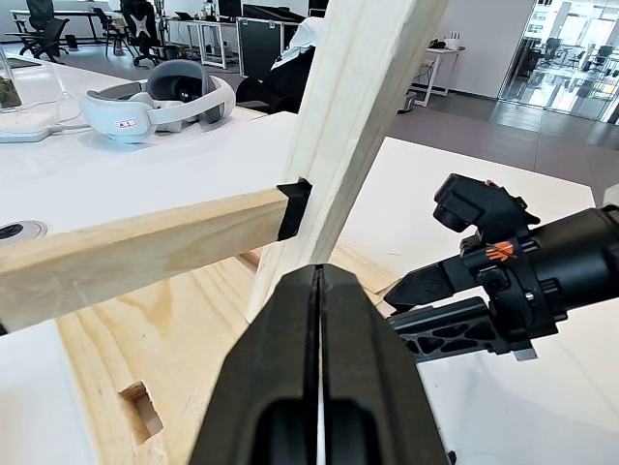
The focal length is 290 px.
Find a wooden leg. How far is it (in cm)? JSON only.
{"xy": [366, 60], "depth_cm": 10.5}
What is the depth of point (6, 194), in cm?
37.5
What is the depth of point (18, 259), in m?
0.08
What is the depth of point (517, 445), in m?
0.18
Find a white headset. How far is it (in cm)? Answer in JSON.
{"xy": [126, 111], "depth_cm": 48.9}
